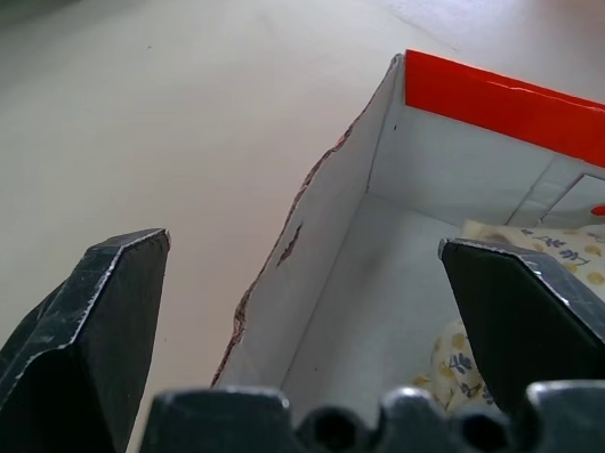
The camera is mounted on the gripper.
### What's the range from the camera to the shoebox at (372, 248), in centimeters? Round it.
Approx. 21cm

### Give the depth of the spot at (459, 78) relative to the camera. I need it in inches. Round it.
Approx. 7in

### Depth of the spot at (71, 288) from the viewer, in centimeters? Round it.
Approx. 6cm

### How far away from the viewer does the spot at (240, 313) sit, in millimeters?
Approx. 102mm

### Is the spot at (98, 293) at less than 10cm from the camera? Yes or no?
Yes

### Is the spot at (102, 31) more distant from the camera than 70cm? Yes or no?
No

